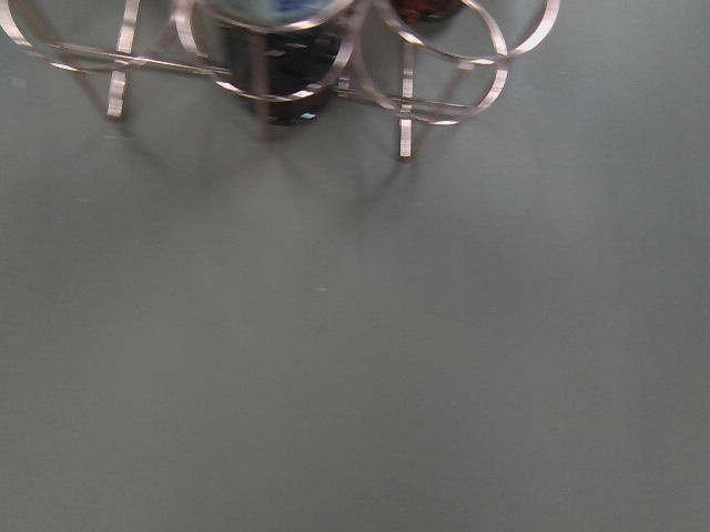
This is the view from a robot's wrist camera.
How far from the surface at 608,405 is the surface at 620,328? Answer: 5 centimetres
What distance is the surface at 378,36 from the camera at? Answer: That's 35 centimetres.
Give me the depth of the surface at 604,403. Answer: The camera is 33 centimetres from the surface at 604,403.
From where this photo was taken, how far away is the surface at 373,61? Answer: Estimated at 35 centimetres.
Estimate the distance from the camera to the surface at 563,141. Answer: The camera is 36 centimetres from the surface at 563,141.
